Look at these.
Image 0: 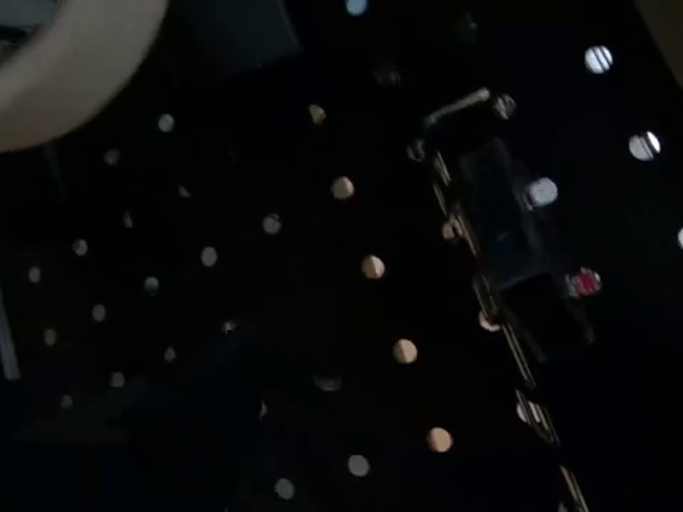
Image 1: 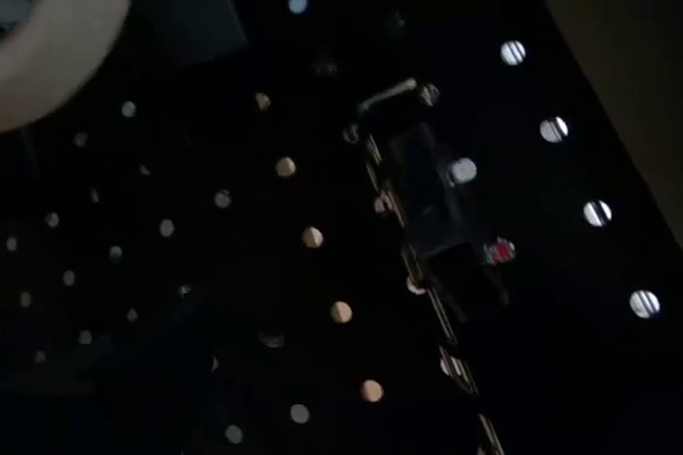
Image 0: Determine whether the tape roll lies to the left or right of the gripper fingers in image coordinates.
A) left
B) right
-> A
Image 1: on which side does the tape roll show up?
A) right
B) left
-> B
